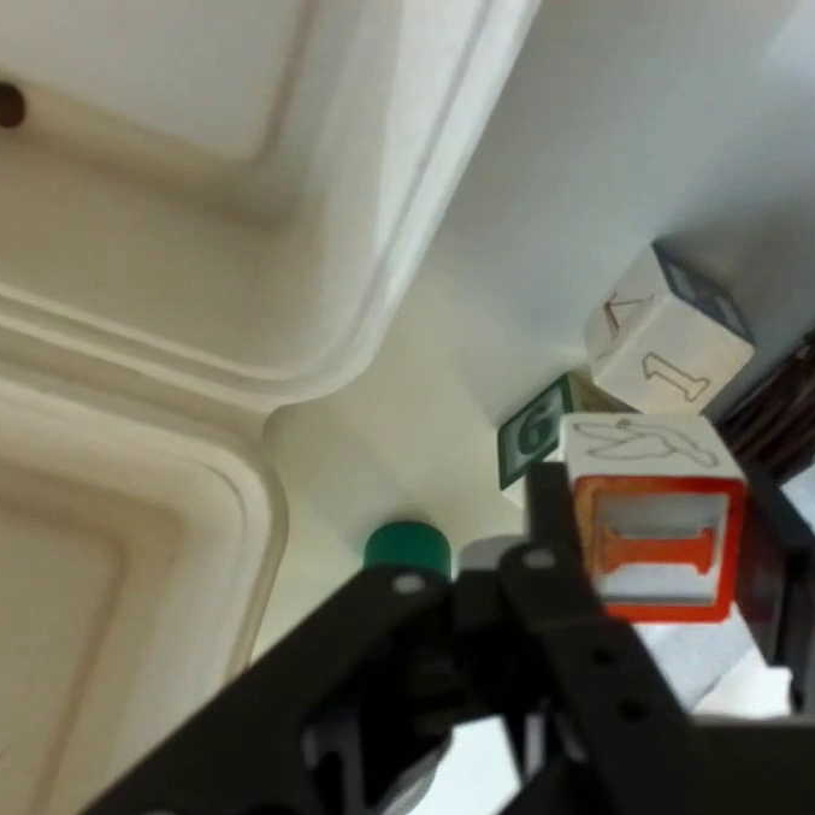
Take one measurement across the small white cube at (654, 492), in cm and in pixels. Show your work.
Physical size ~ 4.0 cm
Edge pixels: (654, 417), (654, 622)
Size in pixels = 622 - 417 = 205 px
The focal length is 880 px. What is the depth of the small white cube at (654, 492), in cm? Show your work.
Depth = focal length * physical size / size in pixels = 880 * 4.0 / 205 = 17.2 cm
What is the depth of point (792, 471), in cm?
21.9
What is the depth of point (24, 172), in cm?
20.3
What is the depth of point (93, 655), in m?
0.223
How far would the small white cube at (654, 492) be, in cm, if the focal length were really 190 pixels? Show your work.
Depth = focal length * physical size / size in pixels = 190 * 4.0 / 205 = 3.7 cm
